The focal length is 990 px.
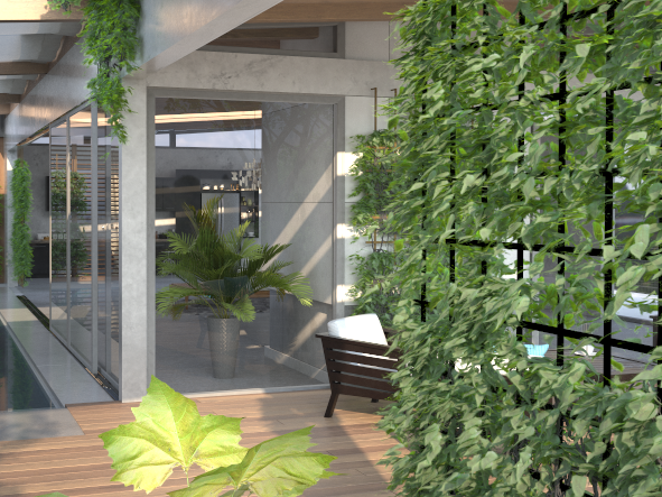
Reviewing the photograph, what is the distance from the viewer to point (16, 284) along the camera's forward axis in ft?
65.6

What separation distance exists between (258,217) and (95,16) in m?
2.19

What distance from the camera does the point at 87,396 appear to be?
28.5 feet

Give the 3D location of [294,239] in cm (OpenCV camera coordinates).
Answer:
(-33, -8, 888)

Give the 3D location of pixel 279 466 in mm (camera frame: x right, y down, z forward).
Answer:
(-49, 204, 936)

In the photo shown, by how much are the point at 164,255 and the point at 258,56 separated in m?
1.91

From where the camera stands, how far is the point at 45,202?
888 inches

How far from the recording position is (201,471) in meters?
6.20

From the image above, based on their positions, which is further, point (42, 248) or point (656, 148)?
point (42, 248)

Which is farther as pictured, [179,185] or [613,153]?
[179,185]

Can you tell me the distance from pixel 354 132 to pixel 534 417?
6465 millimetres

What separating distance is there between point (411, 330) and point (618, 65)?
1321 millimetres

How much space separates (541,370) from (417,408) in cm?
94

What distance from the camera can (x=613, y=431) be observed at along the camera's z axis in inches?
97.5

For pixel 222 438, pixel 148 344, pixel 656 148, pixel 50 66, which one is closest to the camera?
pixel 222 438

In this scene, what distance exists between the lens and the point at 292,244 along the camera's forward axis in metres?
8.88

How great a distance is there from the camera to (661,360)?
2376mm

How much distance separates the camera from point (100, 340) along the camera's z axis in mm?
9887

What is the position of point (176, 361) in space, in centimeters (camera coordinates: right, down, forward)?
(-133, 97, 852)

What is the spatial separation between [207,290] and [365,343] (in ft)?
5.65

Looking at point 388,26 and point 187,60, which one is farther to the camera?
point 388,26

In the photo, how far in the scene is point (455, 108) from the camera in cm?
321

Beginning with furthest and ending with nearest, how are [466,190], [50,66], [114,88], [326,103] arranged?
[50,66] > [326,103] > [114,88] > [466,190]
